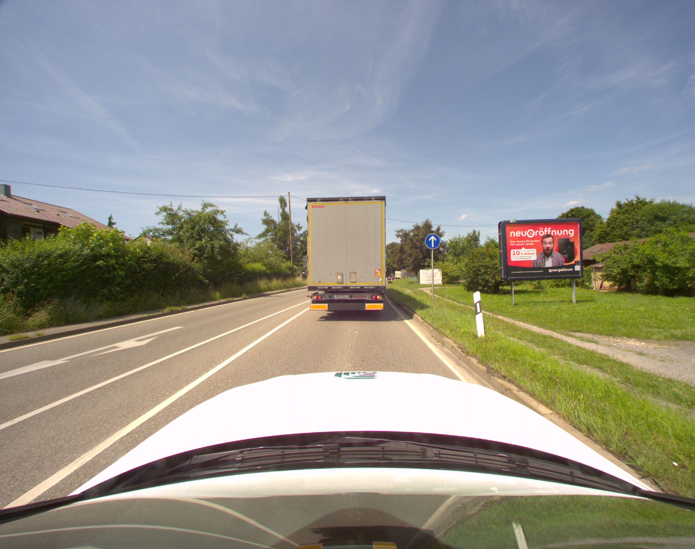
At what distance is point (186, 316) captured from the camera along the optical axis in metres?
9.67

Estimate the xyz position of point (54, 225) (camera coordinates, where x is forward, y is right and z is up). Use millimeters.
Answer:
(24049, -27579, 4340)

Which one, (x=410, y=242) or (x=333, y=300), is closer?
(x=333, y=300)

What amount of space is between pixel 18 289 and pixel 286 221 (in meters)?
33.7

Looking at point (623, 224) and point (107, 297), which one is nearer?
point (107, 297)

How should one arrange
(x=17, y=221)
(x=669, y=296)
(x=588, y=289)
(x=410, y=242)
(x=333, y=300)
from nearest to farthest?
(x=333, y=300)
(x=669, y=296)
(x=588, y=289)
(x=17, y=221)
(x=410, y=242)

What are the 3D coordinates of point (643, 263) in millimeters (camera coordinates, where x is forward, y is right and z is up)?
(14120, 15810, 503)

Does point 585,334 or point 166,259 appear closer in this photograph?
point 585,334

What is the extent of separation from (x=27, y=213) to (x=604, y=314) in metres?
40.3

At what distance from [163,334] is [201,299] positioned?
27.1 ft

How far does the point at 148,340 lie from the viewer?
245 inches

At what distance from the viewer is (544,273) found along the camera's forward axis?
12.3 m

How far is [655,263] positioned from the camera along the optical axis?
13181mm

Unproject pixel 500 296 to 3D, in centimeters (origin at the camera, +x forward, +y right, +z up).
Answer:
(1575, 895, -143)

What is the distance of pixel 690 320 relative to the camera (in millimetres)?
8179

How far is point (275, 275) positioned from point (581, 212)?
5466 cm

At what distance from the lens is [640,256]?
1389 cm

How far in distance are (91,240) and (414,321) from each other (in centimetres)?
1174

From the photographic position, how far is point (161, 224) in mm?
15707

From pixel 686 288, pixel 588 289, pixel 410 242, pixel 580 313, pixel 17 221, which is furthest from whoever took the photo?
pixel 410 242

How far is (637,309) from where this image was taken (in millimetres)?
10023

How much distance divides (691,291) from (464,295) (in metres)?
10.7

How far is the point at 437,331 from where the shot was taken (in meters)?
6.15
